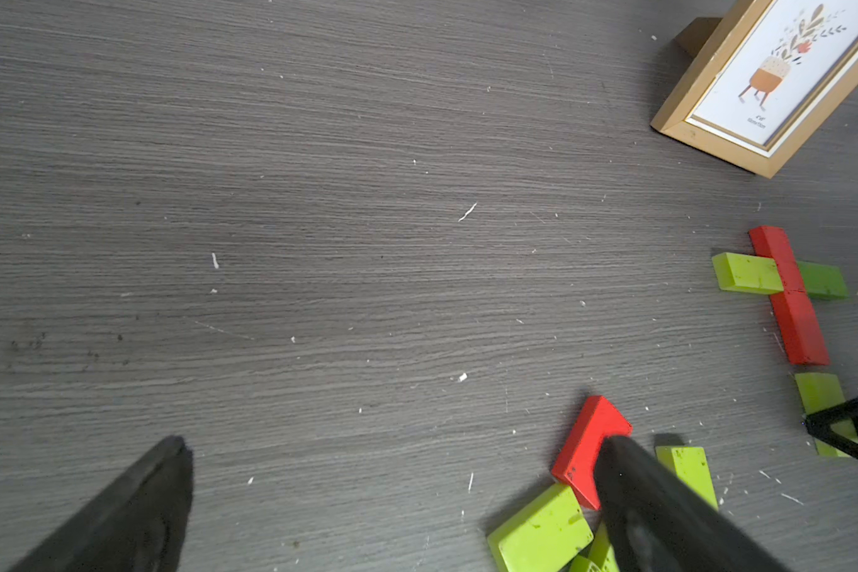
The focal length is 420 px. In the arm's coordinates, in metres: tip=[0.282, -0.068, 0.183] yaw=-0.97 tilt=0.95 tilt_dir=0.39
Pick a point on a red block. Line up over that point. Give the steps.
Red block: at (600, 421)
Where the gripper would land: (303, 450)
Offset right in the image ≈ 0.194 m
Offset up in the image ≈ 0.016 m
Image right, in the arm's axes = (cos(yaw), sin(yaw)) = (cos(-0.97), sin(-0.97)) = (0.565, -0.825)
Image up, in the arm's axes = (-sin(yaw), cos(yaw)) = (0.825, 0.565)
Move = offset right * image right + offset up * image up = 0.194 * (0.565, -0.825) + 0.016 * (0.825, 0.565) = (0.123, -0.151) m
New position = tip + move = (0.282, -0.068) + (0.123, -0.151) = (0.405, -0.219) m
Length of the move = sqrt(0.123^2 + (-0.151)^2) = 0.195 m
Lined up before moving (within 0.02 m)? 0.195 >= 0.02, so no
